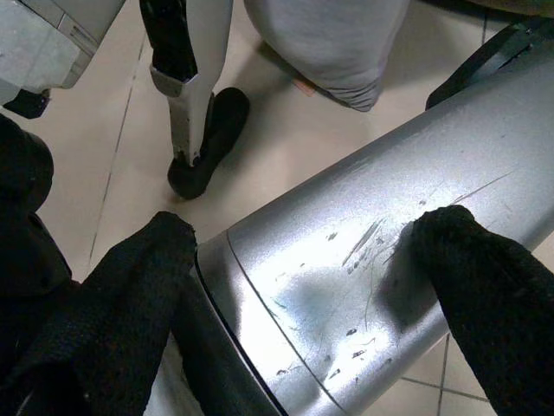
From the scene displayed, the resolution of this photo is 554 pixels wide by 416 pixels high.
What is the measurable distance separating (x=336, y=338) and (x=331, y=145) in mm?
478

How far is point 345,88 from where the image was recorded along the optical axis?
1.650 ft

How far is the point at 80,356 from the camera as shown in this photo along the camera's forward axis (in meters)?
0.055

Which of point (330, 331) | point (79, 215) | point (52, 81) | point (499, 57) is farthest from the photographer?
point (79, 215)

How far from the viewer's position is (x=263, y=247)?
4.13 inches

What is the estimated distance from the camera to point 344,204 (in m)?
0.109

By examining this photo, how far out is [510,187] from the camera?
4.47 inches

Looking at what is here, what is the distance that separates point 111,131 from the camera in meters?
0.645

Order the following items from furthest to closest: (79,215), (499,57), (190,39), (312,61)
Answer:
(79,215), (312,61), (190,39), (499,57)

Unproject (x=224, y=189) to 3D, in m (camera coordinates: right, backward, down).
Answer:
(-0.092, -0.584, -0.026)

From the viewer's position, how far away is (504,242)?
7.6 centimetres

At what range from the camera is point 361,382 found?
9.9 cm

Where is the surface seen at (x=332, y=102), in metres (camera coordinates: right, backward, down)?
(0.086, -0.563, -0.165)

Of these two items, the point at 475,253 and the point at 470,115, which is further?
the point at 470,115

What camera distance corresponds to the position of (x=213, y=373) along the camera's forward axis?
98 mm

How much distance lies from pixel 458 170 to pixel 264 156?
0.475 metres

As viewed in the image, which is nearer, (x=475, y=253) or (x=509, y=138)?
(x=475, y=253)

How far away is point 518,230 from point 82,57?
299mm

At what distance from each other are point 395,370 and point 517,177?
0.244 feet

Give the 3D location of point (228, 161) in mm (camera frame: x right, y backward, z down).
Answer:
(-87, -590, -73)

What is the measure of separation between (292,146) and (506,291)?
1.685 ft

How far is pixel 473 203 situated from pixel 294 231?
57mm

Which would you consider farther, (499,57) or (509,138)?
(499,57)
